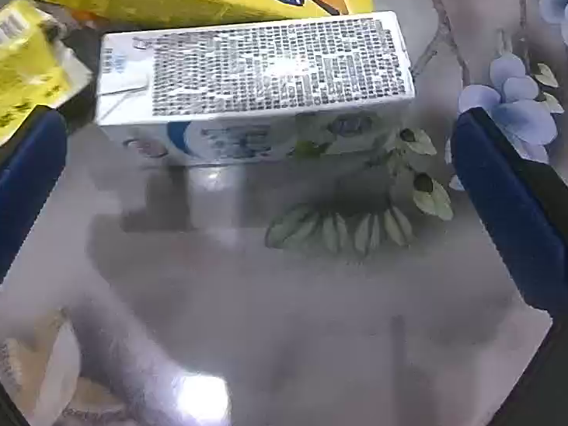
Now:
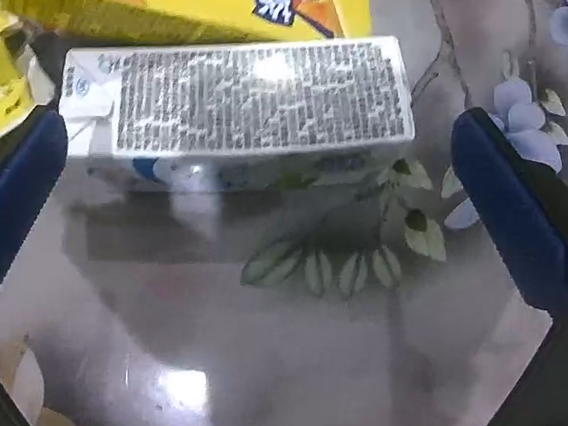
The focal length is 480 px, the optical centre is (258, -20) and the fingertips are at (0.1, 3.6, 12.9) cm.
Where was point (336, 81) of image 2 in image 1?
[343, 50]
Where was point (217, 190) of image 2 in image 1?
[241, 160]
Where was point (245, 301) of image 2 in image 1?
[269, 262]
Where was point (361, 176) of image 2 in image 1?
[370, 141]
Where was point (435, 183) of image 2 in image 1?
[439, 149]
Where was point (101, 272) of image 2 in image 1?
[134, 243]
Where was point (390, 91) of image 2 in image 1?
[391, 57]
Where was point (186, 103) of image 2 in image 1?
[213, 74]
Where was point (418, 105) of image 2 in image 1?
[419, 76]
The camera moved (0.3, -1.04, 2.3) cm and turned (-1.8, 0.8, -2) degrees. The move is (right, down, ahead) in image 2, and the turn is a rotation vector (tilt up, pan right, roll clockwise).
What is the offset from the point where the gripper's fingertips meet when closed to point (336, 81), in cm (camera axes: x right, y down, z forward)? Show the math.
Match in image 1: (343, 50)
Lens distortion: small
Without the rotation = (343, 50) rotated by (1.8, -0.8, 2) degrees = (334, 37)
Disparity in y = 37 - 81 = -44 px
Pixels from centre = 37 - (-20) = 57 px
Depth = (focal length * move down - pixels from centre * move ahead) / disparity = (480 * (-1.04) - 57 * 2.3) / (-44) = (-499.2 - 131.1) / (-44) = -630.3 / (-44) = 14.3 cm
Right of the camera = (x - centre x) * depth / focal length = (336 - 258) * 14.3 / 480 = 2.3 cm
Down from the camera = (y - centre y) * depth / focal length = (81 - (-20)) * 14.3 / 480 = 3.0 cm
From the fingertips = (right, down, depth) - fingertips = (2.3, 3.0, 14.3) - (0.1, 3.6, 12.9) = (2.2, -0.6, 1.4) cm
Between the fingers? maybe
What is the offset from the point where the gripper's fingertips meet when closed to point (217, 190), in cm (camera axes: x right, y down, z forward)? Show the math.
Match in image 1: (241, 160)
Lens distortion: too large to triangulate
Estimated depth ≈ 16.6 cm
Right of the camera ≈ -1.5 cm
Down from the camera ≈ 7.8 cm
From the fingertips = (right, down, depth) - fingertips = (-1.5, 7.8, 16.6) - (0.1, 3.6, 12.9) = (-1.6, 4.2, 3.7) cm
Between the fingers? no
